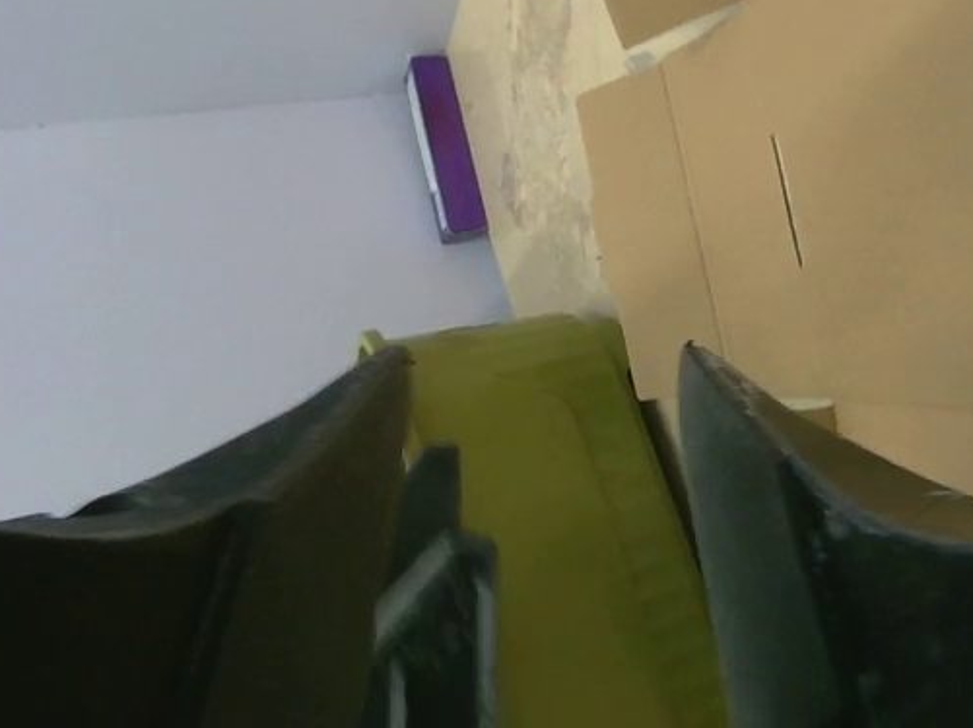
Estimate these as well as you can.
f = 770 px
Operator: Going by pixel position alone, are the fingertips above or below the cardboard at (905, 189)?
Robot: Below
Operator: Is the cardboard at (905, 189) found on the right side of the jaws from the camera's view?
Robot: Yes
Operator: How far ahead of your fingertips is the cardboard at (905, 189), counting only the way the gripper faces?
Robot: 12.0 cm
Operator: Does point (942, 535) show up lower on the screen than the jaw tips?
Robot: Yes
